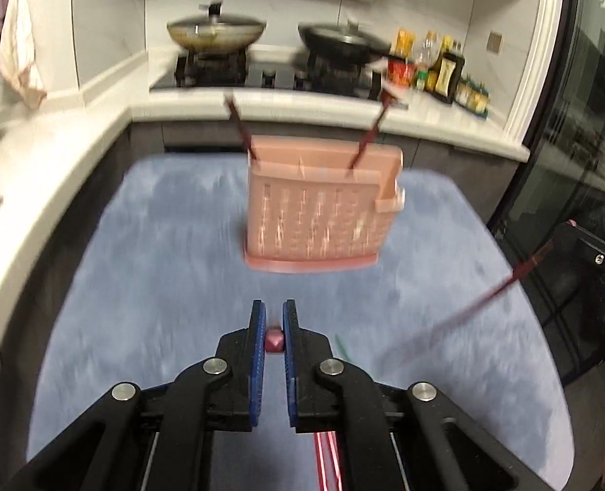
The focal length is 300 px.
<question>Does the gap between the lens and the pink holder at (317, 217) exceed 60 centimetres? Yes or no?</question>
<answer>no</answer>
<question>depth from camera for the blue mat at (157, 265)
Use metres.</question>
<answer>0.350 metres</answer>
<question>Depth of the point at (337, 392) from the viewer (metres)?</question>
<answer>0.072 metres</answer>
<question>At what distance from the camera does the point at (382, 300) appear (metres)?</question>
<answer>0.373 metres</answer>
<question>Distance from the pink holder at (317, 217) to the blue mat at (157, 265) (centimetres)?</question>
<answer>21.1 centimetres</answer>
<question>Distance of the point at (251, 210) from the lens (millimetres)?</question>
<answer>322 millimetres</answer>
